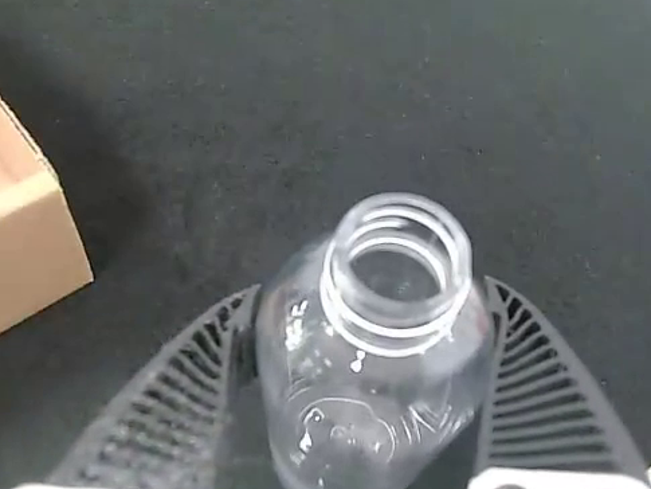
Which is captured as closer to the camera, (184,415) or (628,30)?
(184,415)

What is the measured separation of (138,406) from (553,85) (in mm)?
245

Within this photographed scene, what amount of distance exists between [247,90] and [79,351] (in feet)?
0.402

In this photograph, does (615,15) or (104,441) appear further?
(615,15)

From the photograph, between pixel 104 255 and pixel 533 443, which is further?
pixel 104 255

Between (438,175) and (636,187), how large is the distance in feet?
0.284

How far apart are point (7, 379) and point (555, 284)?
0.594 ft

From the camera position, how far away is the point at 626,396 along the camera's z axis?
20.2 centimetres

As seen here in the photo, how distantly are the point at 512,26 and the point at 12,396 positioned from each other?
0.870ft

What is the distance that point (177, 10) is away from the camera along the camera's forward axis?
27.5 cm

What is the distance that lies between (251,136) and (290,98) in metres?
0.027

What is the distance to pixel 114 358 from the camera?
0.189 metres

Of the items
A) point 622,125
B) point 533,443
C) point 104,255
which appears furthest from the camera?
point 622,125

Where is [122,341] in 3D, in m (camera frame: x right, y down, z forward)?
(-0.062, 0.030, 0.192)

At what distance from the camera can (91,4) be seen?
270 mm

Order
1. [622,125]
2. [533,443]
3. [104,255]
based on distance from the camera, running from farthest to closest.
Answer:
1. [622,125]
2. [104,255]
3. [533,443]

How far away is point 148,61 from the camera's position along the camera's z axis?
0.256 meters

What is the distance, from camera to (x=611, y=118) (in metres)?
0.271

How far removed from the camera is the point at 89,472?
8.8 centimetres

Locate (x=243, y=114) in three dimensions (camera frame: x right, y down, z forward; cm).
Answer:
(-3.3, -5.2, 24.6)

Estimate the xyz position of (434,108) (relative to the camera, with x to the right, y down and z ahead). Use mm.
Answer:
(47, -59, 261)

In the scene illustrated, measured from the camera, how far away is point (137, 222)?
8.45 inches

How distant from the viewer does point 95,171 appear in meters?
0.224
